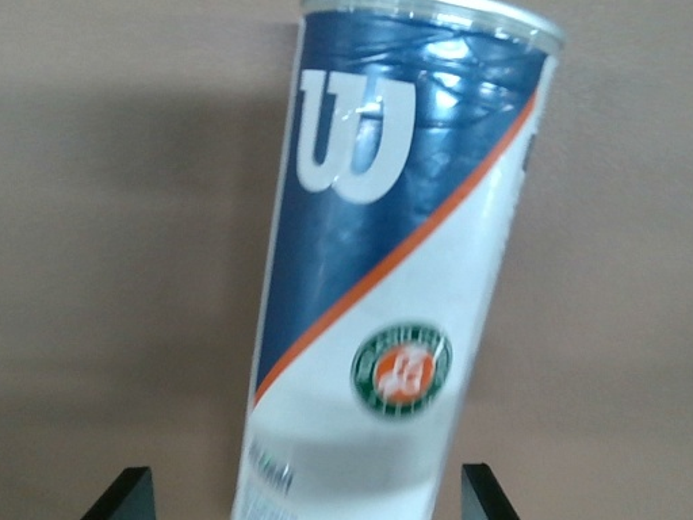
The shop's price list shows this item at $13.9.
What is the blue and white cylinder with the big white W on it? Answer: A tennis ball can
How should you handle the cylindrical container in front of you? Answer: Grip it gently but firmly around its sides so that it doesn't roll away or get dented.
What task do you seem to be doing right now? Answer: Reaching to pick something up
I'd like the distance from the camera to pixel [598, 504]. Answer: 9.6 in
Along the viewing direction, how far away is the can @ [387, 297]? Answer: 5.4 in
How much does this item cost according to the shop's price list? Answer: The price list shows it at $13.9.
